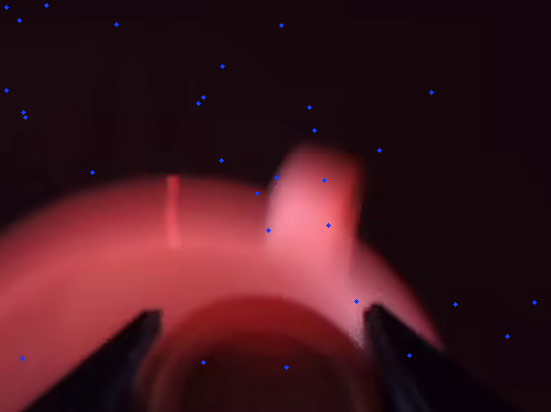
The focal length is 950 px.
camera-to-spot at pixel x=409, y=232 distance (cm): 24.5
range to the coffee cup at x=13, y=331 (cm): 15.0
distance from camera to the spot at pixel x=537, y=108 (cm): 26.7
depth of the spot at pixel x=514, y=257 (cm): 24.2
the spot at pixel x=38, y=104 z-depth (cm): 26.3
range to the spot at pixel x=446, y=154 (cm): 25.8
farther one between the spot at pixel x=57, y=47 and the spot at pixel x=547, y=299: spot at pixel x=57, y=47
